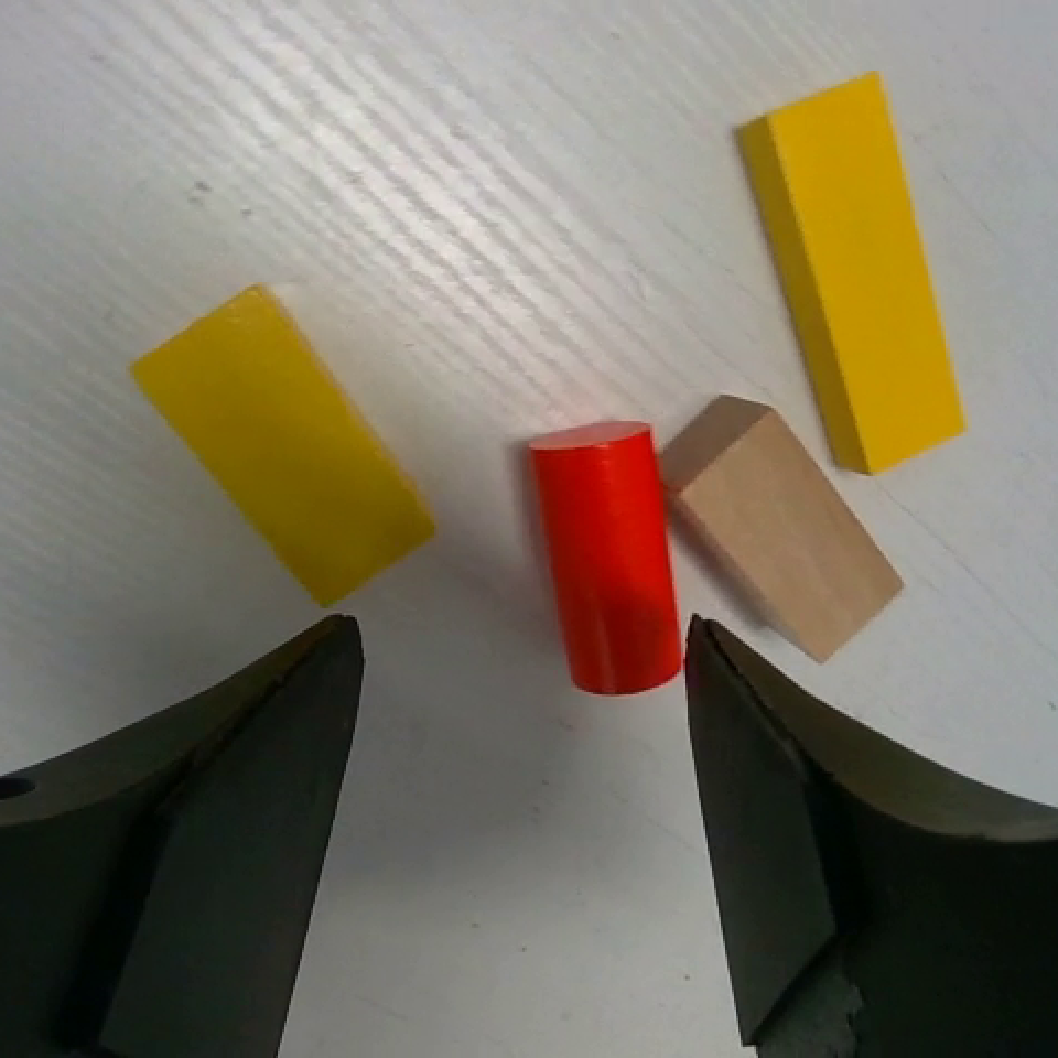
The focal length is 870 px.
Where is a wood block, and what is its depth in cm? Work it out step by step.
Position in the image: (746, 483)
Opposite edges: (695, 421), (860, 628)
Size in the image = √((860 − 695)² + (628 − 421)²) = 265 px
Actual size ≈ 5.4 cm
Depth = focal length × actual size ÷ size in the image = 870 × 5.4 ÷ 265 = 17.7 cm
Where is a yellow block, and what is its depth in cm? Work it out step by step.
Position in the image: (825, 159)
Opposite edges: (806, 99), (912, 454)
Size in the image = √((912 − 806)² + (454 − 99)²) = 370 px
Actual size ≈ 7.4 cm
Depth = focal length × actual size ÷ size in the image = 870 × 7.4 ÷ 370 = 17.4 cm
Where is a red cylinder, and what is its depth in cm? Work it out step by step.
Position in the image: (598, 474)
Opposite edges: (552, 569), (669, 548)
Size in the image = √((669 − 552)² + (569 − 548)²) = 119 px
Actual size ≈ 2.3 cm
Depth = focal length × actual size ÷ size in the image = 870 × 2.3 ÷ 119 = 16.8 cm
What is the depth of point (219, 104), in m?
0.147
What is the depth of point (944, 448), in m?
0.199
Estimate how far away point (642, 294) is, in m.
0.173
